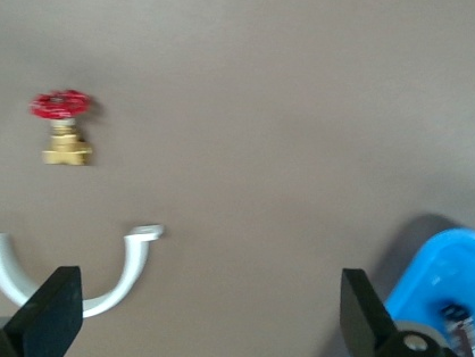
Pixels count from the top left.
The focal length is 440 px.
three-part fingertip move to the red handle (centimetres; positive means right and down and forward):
-15.7, -6.0, 25.7
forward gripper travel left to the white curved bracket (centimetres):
29.0
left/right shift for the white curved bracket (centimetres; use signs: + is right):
-23.2
